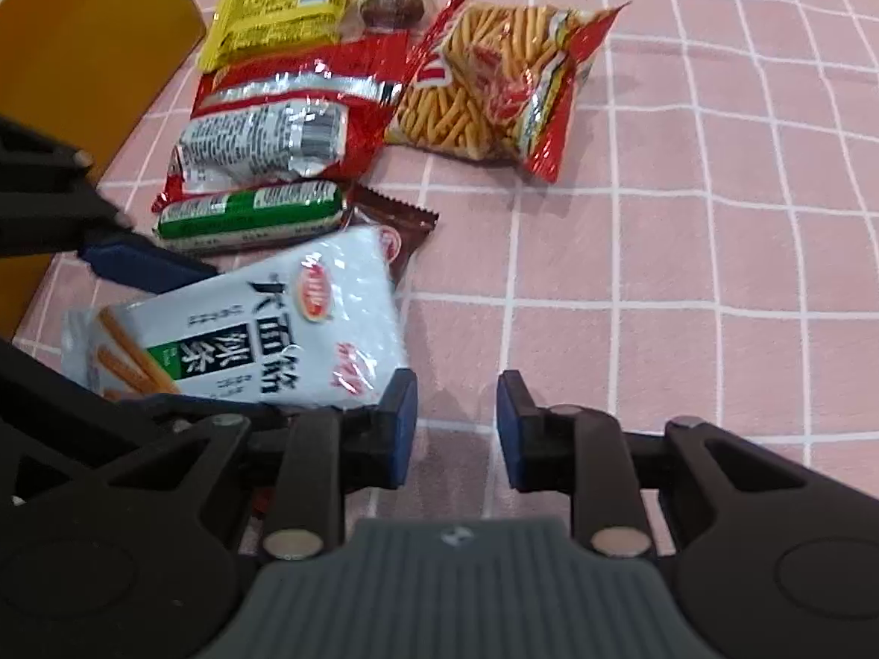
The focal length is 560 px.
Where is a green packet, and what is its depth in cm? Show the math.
Position in the image: (250, 211)
Edge pixels: (248, 190), (257, 248)
Apparent size = √((257 - 248)² + (248 - 190)²) = 59 px
Actual size ≈ 2.3 cm
Distance = focal length × actual size / apparent size = 560 × 2.3 / 59 = 21.8 cm
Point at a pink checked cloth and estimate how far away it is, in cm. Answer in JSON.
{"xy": [765, 122], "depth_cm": 21.5}
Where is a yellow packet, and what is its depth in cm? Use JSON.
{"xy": [277, 21], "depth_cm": 26.7}
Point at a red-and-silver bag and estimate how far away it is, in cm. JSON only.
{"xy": [288, 114], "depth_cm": 21.6}
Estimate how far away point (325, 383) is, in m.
0.163
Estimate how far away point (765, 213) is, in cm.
19.7
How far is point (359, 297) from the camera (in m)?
0.170
